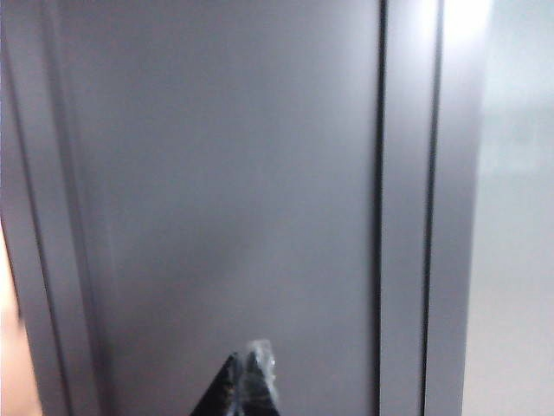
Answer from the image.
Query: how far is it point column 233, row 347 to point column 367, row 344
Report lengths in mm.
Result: about 100 millimetres
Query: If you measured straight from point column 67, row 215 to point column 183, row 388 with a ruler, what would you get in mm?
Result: about 159 millimetres
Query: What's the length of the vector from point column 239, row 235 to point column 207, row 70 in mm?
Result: about 113 millimetres
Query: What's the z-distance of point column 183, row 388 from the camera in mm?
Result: about 312 millimetres
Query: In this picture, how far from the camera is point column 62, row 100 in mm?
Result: about 269 millimetres
